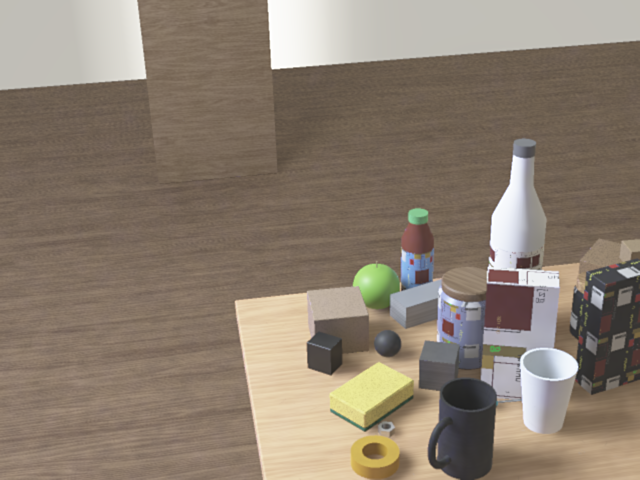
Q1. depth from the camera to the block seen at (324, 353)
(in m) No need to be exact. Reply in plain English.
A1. The range from the camera to the block seen at (324, 353) is 1.3 metres.

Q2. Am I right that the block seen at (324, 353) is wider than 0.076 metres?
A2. No

